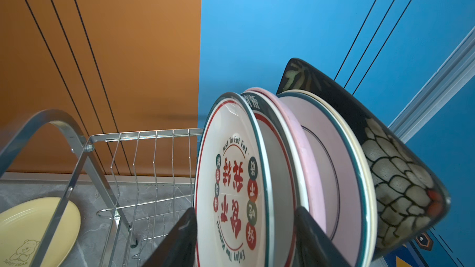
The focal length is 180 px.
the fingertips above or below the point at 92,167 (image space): below
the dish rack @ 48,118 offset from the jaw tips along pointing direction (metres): 0.091
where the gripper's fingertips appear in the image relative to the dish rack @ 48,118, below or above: below
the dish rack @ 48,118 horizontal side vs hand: left
